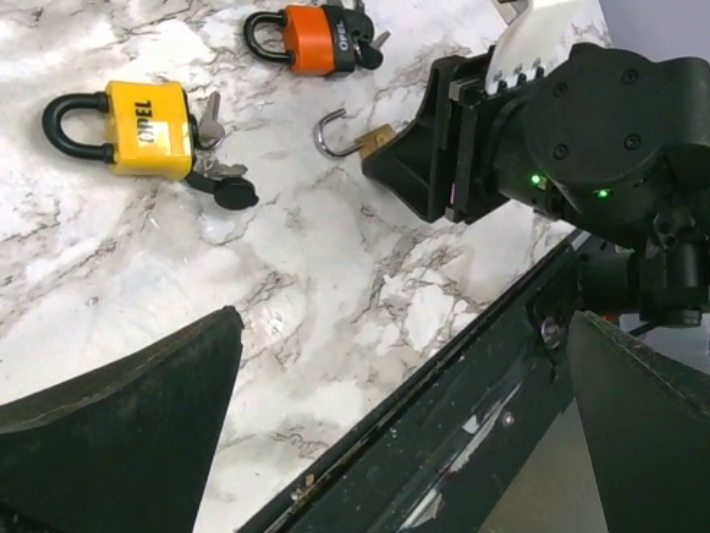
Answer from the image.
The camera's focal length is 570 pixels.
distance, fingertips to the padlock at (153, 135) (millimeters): 201
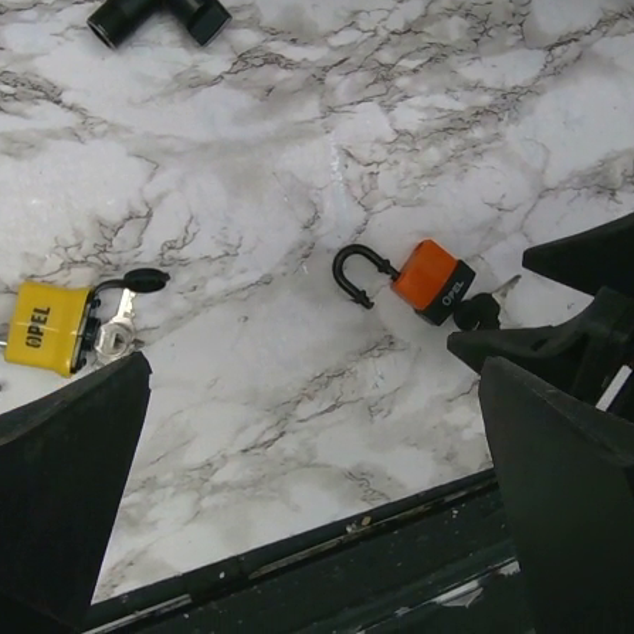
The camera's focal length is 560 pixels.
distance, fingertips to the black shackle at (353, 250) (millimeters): 222
